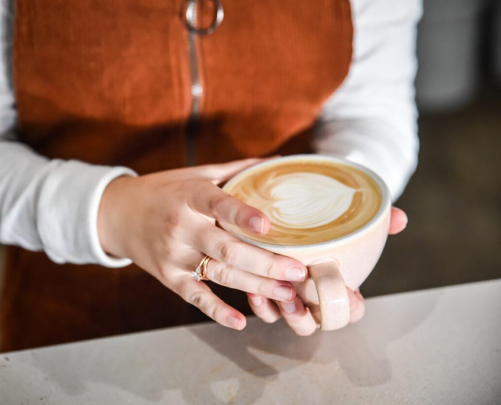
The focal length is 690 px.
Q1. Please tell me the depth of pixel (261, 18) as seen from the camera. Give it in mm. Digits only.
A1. 577

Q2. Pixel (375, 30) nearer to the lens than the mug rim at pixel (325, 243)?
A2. no

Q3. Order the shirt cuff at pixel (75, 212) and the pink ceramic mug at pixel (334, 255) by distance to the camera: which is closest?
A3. pink ceramic mug

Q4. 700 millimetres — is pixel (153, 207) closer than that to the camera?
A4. yes

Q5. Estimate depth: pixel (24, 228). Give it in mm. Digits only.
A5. 540

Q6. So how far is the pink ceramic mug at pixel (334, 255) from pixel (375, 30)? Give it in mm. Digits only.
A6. 311

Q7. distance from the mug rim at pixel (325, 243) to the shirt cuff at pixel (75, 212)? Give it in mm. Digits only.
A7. 202

